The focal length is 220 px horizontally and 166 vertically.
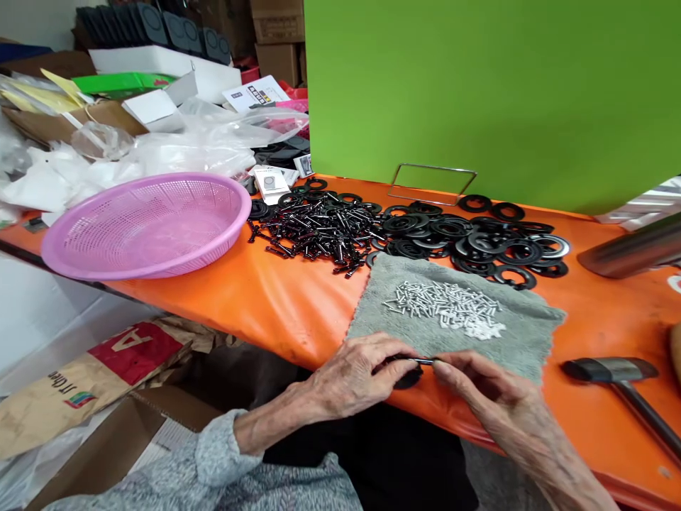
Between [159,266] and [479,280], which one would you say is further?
[479,280]

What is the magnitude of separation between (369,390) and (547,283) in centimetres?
38.1

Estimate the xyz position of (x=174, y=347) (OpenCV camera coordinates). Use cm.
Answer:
(-46.7, 34.4, 55.0)

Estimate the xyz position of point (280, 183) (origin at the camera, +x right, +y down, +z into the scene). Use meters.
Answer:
(-0.141, -0.221, 0.501)

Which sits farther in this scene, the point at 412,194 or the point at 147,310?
the point at 147,310

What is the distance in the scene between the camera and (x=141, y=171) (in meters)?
0.433

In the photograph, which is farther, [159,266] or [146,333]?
[146,333]

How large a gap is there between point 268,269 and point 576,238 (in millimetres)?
560

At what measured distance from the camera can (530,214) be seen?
1.717 feet

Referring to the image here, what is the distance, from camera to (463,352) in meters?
0.252

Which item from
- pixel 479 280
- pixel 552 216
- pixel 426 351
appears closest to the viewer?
pixel 426 351

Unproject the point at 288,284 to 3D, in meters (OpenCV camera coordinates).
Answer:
(-0.089, 0.065, 0.358)

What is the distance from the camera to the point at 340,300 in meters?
0.347

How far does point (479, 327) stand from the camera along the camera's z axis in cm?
33.7

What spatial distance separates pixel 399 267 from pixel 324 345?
0.195 metres

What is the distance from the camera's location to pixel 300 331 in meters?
0.307

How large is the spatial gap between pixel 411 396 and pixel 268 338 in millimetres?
193

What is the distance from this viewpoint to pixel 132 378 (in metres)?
0.461

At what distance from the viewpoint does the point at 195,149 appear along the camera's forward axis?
0.443m

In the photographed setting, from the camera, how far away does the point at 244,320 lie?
0.311 m

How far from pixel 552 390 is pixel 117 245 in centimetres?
73.2

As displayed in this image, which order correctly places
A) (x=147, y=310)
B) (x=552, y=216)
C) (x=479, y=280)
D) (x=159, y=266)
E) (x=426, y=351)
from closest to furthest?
(x=159, y=266) → (x=426, y=351) → (x=479, y=280) → (x=552, y=216) → (x=147, y=310)

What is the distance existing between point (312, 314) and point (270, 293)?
0.266 ft
